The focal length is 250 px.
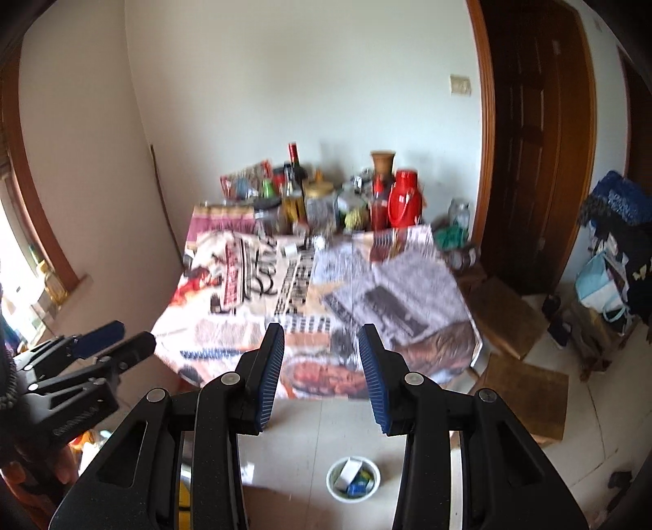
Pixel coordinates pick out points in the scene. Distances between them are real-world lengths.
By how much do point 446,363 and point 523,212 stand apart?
1726 mm

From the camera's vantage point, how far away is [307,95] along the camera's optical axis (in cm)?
80.5

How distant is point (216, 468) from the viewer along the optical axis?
45 millimetres

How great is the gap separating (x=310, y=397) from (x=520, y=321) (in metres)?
0.795

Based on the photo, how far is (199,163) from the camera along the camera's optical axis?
995mm

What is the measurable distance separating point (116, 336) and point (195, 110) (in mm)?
1082

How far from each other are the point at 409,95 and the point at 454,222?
0.579 metres

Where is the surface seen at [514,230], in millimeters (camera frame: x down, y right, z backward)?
(-309, 1565, -1548)

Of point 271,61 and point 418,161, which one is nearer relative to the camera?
point 271,61

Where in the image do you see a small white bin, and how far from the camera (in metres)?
(353, 479), 0.677 metres

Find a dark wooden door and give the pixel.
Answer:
(526, 143)

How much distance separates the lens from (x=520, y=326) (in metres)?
0.683

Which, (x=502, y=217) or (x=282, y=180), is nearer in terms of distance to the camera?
(x=282, y=180)

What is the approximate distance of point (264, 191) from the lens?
92.0 cm

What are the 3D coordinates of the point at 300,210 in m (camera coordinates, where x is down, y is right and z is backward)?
(-0.204, -0.061, -0.853)

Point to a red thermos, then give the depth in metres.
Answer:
(404, 198), 0.674 metres

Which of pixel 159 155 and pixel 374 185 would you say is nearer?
pixel 374 185

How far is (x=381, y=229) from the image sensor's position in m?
0.793

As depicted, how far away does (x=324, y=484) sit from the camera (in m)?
0.745

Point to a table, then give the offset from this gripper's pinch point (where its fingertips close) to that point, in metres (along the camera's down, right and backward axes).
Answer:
(228, 326), offset (0.096, -0.209, -0.417)

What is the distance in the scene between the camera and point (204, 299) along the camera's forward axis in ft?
2.081
